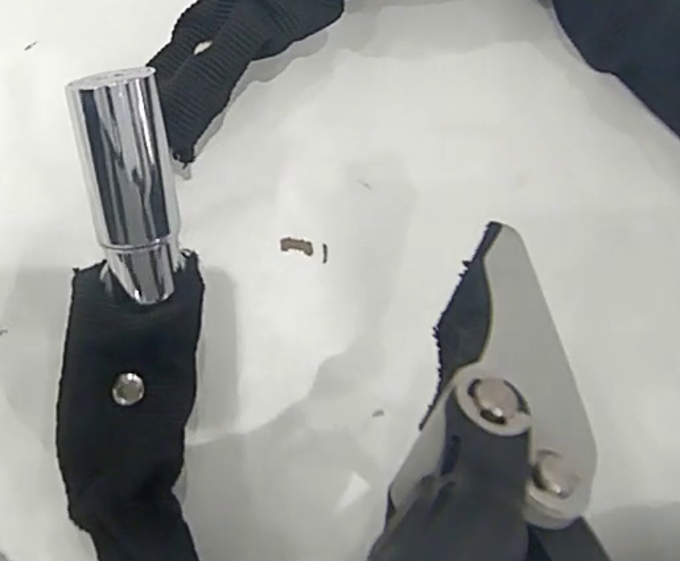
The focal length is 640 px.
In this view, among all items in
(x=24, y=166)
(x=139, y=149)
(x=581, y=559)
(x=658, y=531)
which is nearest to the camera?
(x=581, y=559)

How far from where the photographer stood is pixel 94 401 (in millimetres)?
129

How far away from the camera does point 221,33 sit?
0.15 meters

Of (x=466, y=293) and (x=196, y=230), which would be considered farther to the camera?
(x=196, y=230)

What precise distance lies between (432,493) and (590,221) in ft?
0.37

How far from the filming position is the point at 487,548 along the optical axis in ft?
0.27

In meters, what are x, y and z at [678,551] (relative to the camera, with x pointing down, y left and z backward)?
(0.062, -0.076, -0.176)

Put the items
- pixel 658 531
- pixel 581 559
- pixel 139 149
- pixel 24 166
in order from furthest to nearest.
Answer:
pixel 658 531 → pixel 24 166 → pixel 139 149 → pixel 581 559

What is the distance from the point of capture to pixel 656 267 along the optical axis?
18.1 cm

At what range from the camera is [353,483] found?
16.2cm

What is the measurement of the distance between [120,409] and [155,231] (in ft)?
0.13

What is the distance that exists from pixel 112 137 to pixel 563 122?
0.395ft

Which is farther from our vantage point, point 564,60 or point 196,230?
point 564,60

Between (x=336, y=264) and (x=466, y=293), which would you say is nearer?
(x=466, y=293)

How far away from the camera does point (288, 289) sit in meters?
0.16

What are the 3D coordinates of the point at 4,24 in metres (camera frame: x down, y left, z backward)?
(-0.070, 0.090, -0.152)

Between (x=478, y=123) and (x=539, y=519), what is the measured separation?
0.360ft

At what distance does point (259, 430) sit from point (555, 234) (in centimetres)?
8.8

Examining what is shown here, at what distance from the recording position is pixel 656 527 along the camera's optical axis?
0.575ft

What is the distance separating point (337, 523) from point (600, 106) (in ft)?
0.41

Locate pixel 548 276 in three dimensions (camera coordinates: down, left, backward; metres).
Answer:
(-0.002, -0.050, -0.176)

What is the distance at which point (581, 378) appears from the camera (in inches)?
6.89

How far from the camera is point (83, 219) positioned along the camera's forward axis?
0.501 feet
